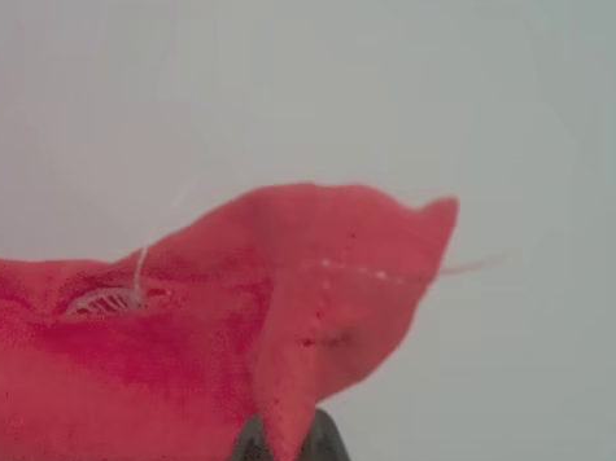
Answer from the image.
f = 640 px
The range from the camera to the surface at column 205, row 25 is 12 inches.
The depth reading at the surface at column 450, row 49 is 12 inches.
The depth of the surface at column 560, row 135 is 12 inches.
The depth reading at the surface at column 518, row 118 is 12 inches.
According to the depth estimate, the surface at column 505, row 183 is 12 inches from the camera.
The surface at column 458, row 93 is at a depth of 12 inches.
